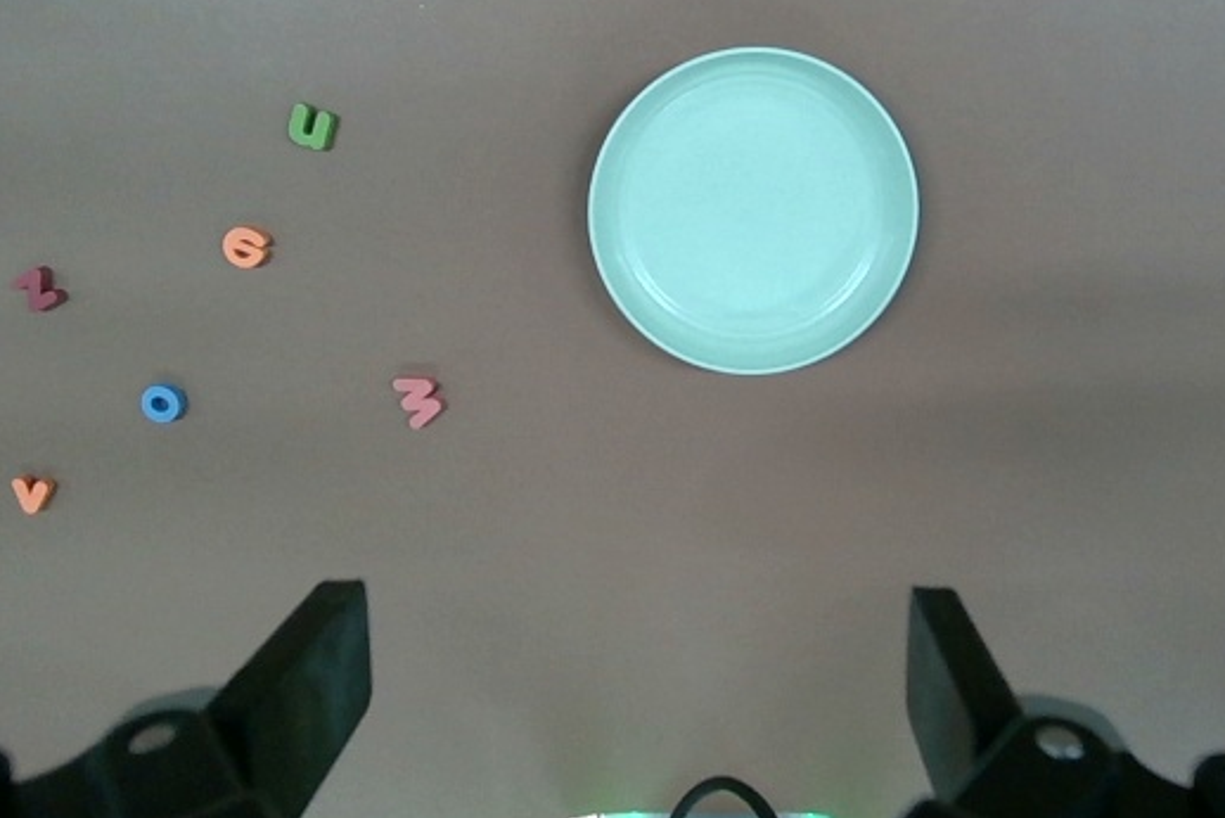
width (the plate at (757, 181)) (inches) = 7.8
